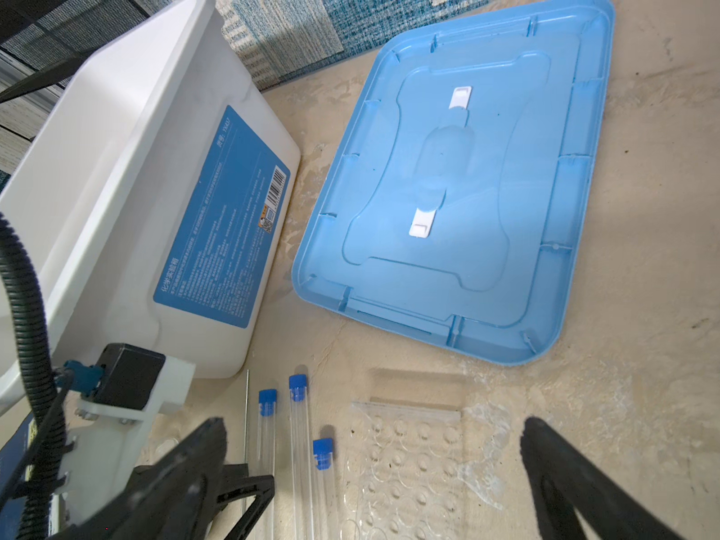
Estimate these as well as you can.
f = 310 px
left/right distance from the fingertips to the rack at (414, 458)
Right: 0.031 metres
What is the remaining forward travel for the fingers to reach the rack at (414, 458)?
About 0.079 metres
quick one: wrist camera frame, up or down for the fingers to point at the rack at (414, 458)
Down
